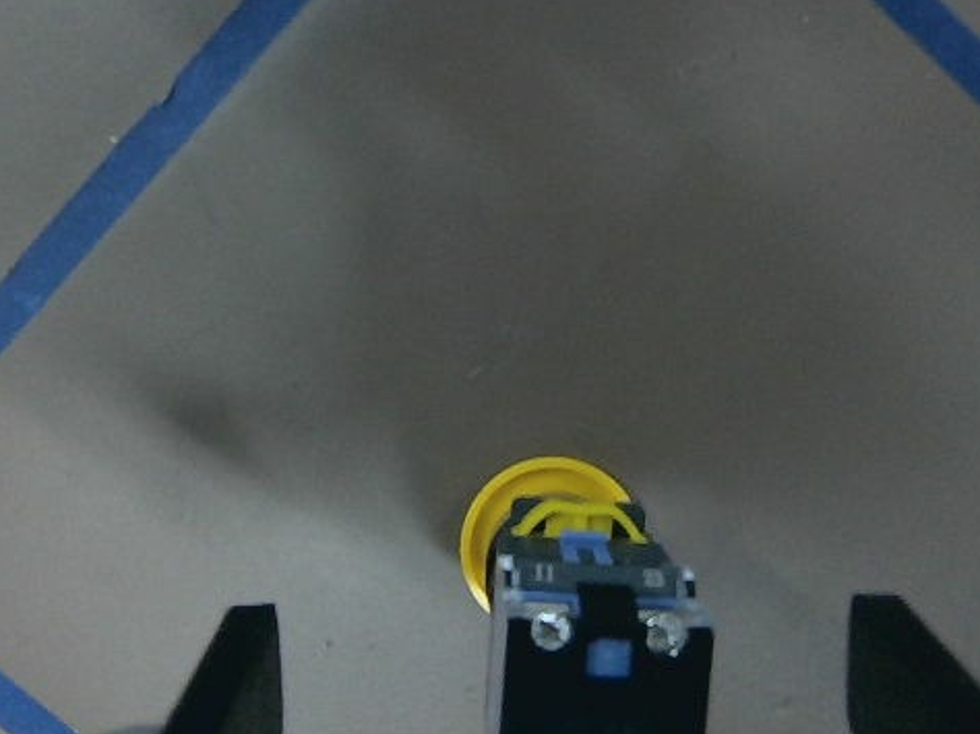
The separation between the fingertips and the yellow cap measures 5 centimeters.
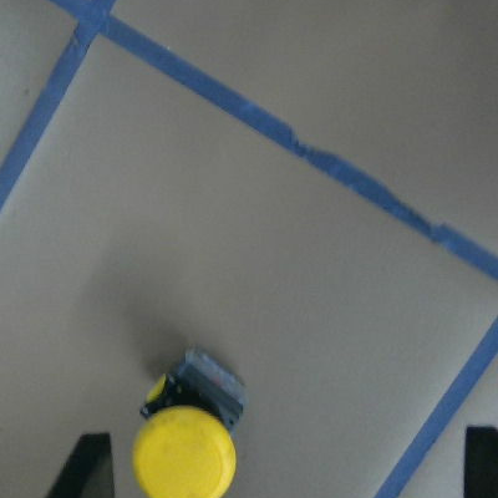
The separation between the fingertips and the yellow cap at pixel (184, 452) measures 7 centimeters.
